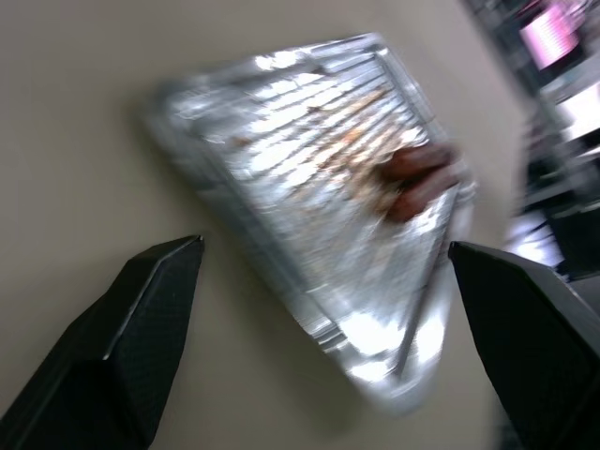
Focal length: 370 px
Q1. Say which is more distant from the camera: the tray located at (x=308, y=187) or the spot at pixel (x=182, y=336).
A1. Out of the tray located at (x=308, y=187) and the spot at pixel (x=182, y=336), the one further from the camera is the tray located at (x=308, y=187).

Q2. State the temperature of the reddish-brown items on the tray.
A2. I can't tell their temperature from the photo.

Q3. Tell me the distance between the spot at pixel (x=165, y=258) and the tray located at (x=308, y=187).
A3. Measured in 3D, the distance from the spot at pixel (x=165, y=258) to the tray located at (x=308, y=187) is 10 centimetres.

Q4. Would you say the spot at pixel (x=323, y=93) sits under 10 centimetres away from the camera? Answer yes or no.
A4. no

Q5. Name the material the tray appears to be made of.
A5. Shiny metal, likely aluminium foil

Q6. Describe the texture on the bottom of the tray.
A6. Parallel raised ridges

